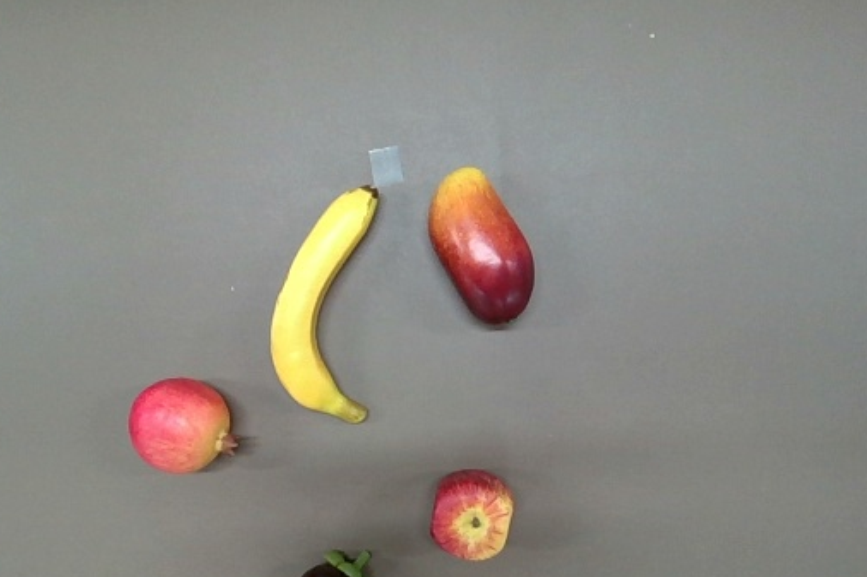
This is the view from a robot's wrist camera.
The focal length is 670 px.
> To centre the pomegranate in the photo, should the camera be panned left or right?
left
> Would turning the camera to the left make the pomegranate drift toward the edge of the frame?
no
> If the photo were rotated 180 degrees, which side of the oblong red-yellow fruit located at (482, 247) would the banana be on, left or right?
right
> Camera's view: is rightward or leftward the way to push the oblong red-yellow fruit located at (482, 247) so it ends up touching the banana?
leftward
